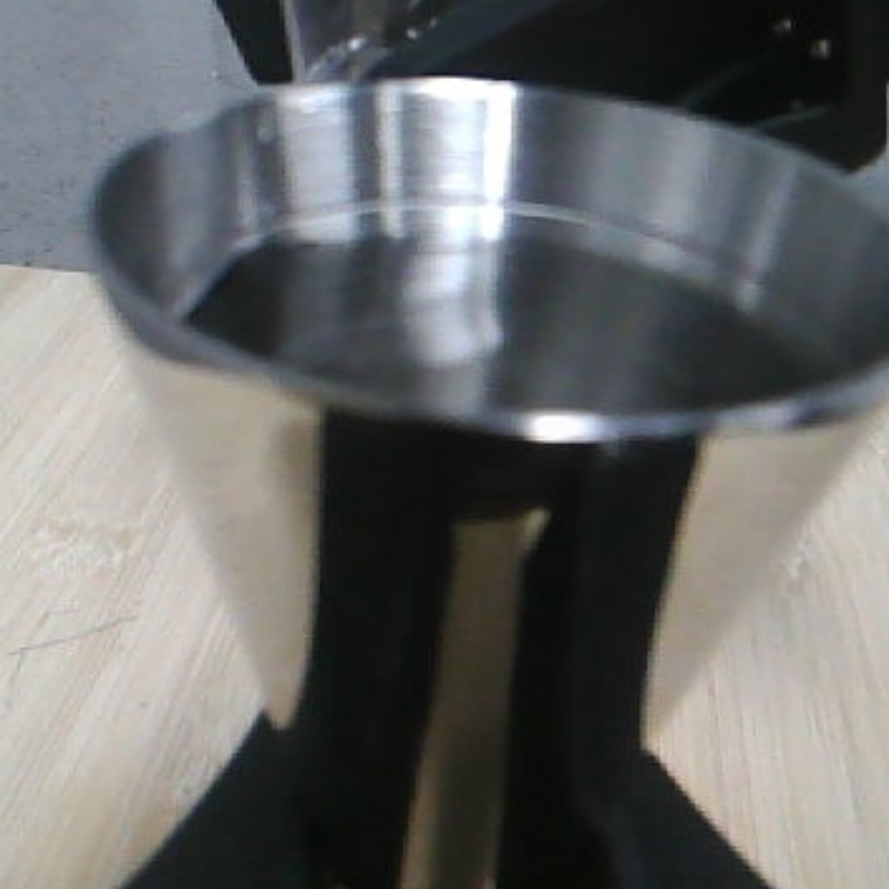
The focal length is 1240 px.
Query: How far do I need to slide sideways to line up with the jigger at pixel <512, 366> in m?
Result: right 0.005 m
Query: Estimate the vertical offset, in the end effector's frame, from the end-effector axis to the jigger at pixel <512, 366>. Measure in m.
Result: up 0.043 m
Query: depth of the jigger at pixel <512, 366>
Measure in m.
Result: about 0.089 m
